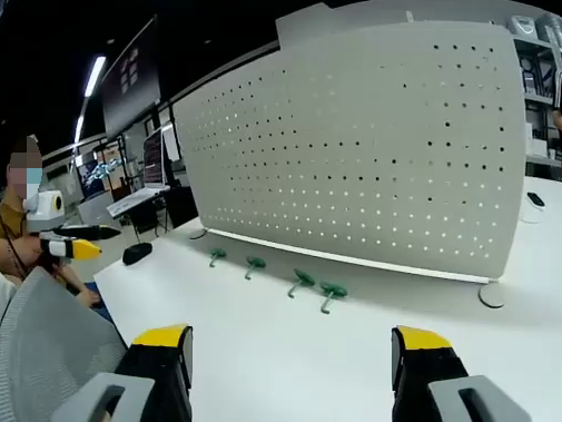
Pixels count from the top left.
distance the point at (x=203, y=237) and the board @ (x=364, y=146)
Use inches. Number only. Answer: 19.0
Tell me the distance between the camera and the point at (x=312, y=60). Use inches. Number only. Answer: 11.7
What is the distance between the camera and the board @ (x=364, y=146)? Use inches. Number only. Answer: 12.2
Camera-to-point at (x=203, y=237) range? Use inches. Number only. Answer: 24.4
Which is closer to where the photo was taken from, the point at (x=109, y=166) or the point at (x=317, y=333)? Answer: point at (x=317, y=333)
